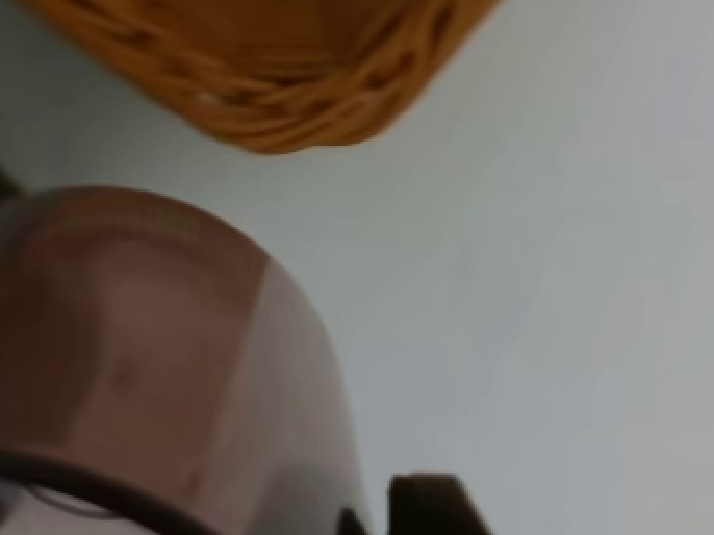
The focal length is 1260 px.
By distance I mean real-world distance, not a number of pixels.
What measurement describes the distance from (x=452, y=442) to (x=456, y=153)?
0.068 m

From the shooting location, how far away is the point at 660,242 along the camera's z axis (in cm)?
29.6

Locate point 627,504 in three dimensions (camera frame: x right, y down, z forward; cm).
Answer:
(6.2, 5.4, 29.5)

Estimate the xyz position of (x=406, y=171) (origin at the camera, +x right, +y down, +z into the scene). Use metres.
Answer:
(0.012, -0.023, 0.298)

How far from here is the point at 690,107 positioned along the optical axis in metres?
0.291

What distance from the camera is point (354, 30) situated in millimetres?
247

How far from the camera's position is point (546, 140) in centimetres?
29.5

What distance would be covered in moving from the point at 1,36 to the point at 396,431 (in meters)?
0.128

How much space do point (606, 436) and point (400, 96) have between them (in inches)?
4.08

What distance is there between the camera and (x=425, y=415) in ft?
0.985

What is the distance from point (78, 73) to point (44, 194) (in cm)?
3.0

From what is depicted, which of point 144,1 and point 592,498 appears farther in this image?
point 592,498

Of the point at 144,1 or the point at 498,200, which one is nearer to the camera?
the point at 144,1

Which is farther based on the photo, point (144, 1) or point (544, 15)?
point (544, 15)

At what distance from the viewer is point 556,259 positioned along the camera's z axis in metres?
0.297

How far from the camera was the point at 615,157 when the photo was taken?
0.294m

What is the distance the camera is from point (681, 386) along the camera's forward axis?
29.7 cm

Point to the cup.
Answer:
(130, 396)
